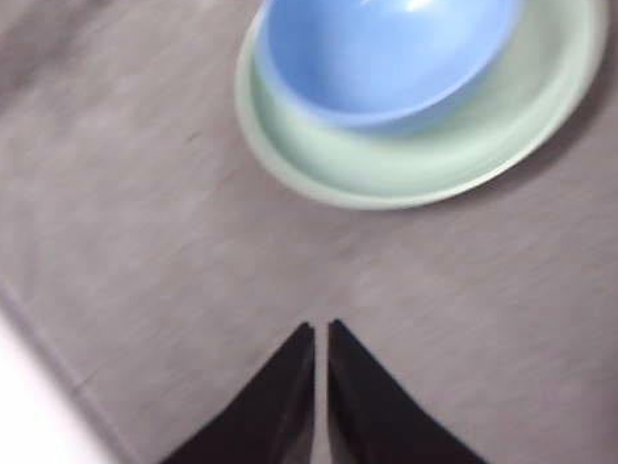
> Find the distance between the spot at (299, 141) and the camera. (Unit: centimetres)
35.5 centimetres
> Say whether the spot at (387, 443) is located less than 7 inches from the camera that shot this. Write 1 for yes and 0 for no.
1
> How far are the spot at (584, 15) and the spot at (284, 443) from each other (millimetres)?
295 millimetres
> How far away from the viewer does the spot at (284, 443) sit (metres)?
0.084 metres
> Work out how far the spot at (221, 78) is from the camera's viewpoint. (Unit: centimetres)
39.6 centimetres
